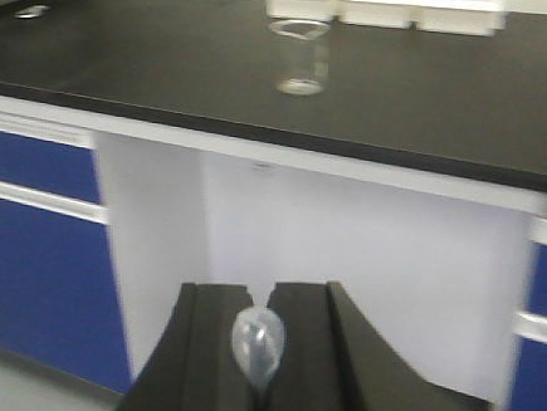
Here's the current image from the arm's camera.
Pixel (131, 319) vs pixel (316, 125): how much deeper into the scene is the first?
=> 35.4 cm
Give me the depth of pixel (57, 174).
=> 105.4 cm
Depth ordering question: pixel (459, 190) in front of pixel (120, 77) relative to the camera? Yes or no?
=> Yes
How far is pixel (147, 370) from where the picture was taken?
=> 9.4 cm
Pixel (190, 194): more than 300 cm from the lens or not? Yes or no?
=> No
